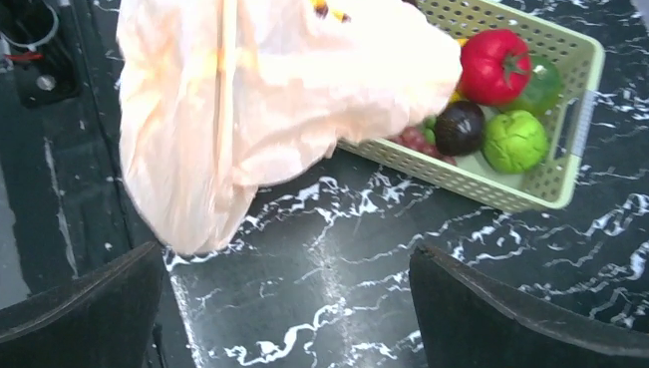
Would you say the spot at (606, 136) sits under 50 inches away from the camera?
Yes.
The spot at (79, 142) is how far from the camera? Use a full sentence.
In camera coordinates, the spot at (79, 142) has a depth of 19.2 inches.
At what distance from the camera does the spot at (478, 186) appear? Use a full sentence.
Looking through the camera, the spot at (478, 186) is about 18.7 inches away.
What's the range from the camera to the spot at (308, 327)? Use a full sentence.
The z-distance from the camera to the spot at (308, 327) is 18.6 inches.
